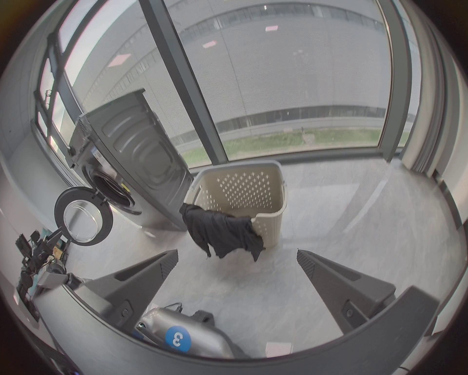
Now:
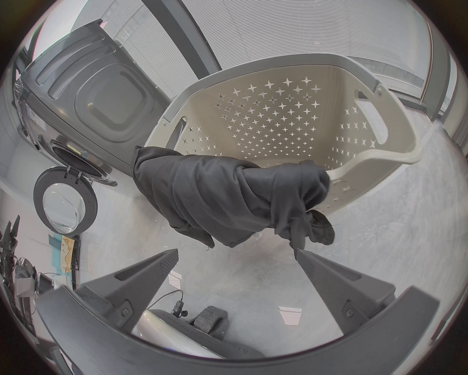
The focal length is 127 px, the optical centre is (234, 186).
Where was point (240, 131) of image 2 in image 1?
[229, 193]
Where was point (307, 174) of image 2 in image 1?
[245, 220]
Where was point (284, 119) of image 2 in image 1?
[252, 189]
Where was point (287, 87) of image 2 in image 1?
[253, 176]
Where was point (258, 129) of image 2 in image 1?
[239, 193]
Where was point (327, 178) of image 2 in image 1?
[250, 221]
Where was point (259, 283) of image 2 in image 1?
[238, 286]
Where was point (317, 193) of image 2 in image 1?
[248, 225]
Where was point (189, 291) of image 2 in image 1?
[187, 297]
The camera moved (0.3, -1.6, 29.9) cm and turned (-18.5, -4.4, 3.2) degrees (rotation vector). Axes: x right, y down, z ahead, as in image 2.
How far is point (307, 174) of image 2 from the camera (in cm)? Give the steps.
In image 1: (245, 220)
Lens distortion: too large to triangulate
Depth ≈ 10.1 cm
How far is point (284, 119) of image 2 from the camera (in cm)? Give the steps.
In image 1: (252, 189)
Lens distortion: too large to triangulate
Depth ≈ 30.3 cm
